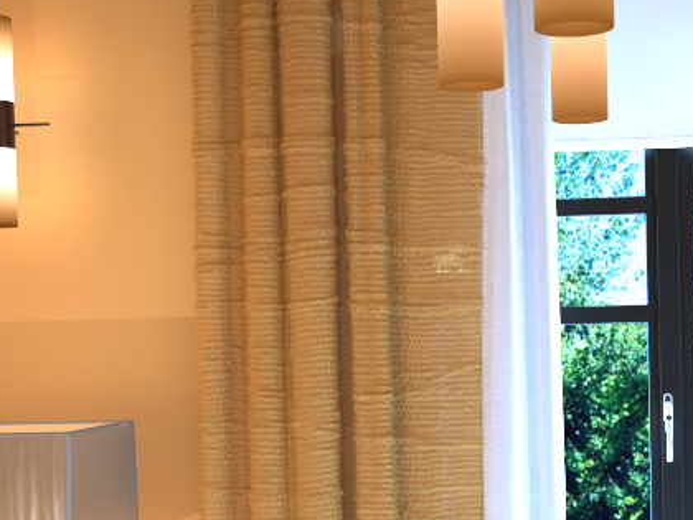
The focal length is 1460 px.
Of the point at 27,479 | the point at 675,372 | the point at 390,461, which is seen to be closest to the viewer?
the point at 27,479

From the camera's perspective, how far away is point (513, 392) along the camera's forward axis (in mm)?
3649

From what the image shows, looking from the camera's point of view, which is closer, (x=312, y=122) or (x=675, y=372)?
(x=312, y=122)

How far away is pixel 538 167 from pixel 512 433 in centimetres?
68

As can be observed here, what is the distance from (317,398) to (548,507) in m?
0.65

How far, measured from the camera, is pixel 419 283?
3700 millimetres

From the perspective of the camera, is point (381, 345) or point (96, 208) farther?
point (96, 208)

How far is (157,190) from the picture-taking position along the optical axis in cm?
399

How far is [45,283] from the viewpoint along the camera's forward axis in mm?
4028

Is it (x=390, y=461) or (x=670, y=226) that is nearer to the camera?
(x=390, y=461)

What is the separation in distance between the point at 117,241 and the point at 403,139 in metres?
0.84

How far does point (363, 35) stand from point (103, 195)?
0.85 metres

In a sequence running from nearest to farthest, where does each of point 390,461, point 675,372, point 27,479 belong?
point 27,479, point 390,461, point 675,372

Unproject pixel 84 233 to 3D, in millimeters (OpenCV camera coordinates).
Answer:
(-699, -67, 4017)

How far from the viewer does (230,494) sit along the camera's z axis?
3744mm

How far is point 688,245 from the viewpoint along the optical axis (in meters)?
3.99

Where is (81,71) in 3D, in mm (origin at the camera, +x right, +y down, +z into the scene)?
(-705, -499, 4042)

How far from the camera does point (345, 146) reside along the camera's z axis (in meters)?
3.71

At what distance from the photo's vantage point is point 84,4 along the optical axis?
4049 millimetres

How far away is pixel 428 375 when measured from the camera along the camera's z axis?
3.69 meters

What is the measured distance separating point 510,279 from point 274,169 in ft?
2.15

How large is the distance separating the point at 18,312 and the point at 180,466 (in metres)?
0.61

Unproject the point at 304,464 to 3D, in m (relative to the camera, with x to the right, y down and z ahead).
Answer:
(-0.11, 0.51, 3.66)
